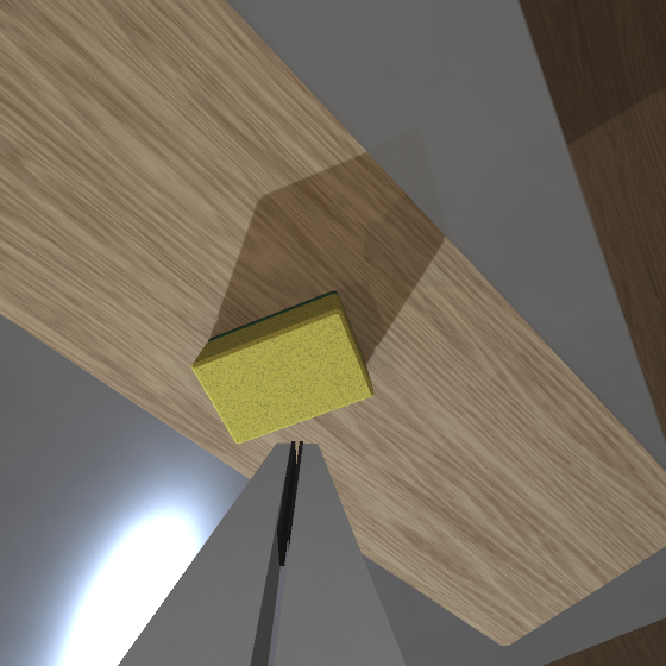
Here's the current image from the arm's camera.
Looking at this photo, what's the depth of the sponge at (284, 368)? 21.1 cm
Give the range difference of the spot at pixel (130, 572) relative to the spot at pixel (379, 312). 7.3 cm
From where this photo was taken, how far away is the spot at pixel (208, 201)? 21.6 cm
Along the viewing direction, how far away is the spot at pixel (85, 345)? 24.3 cm
